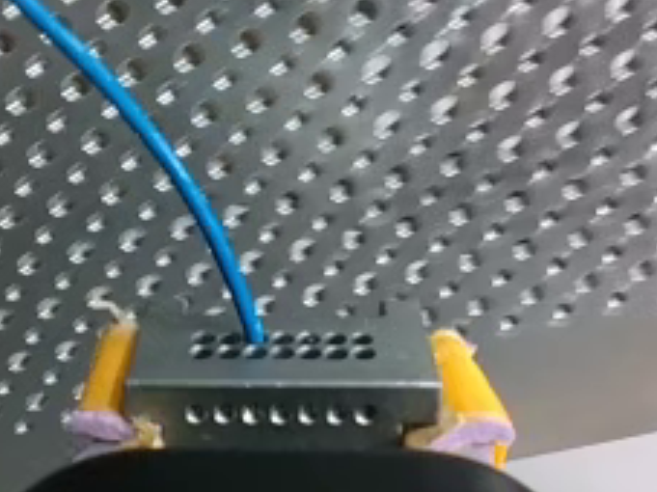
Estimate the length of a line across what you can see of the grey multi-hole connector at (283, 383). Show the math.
True span ~ 3.9 cm
Opposite edges: (128, 383), (438, 383)
Span in pixels = 438 - 128 = 310 px
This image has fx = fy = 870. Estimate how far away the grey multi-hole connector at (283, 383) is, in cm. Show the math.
Distance = focal length * true span / span in pixels = 870 * 3.9 / 310 = 10.9 cm
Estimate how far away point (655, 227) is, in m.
0.317
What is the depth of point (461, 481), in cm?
8.1
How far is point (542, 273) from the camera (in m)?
0.326
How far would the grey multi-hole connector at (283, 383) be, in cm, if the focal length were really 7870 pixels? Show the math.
Distance = focal length * true span / span in pixels = 7870 * 3.9 / 310 = 99.0 cm
